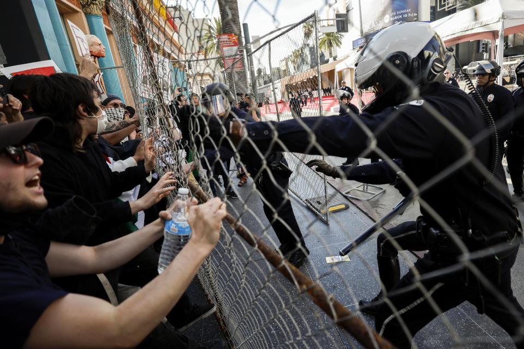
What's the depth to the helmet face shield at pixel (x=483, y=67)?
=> about 2.26 m
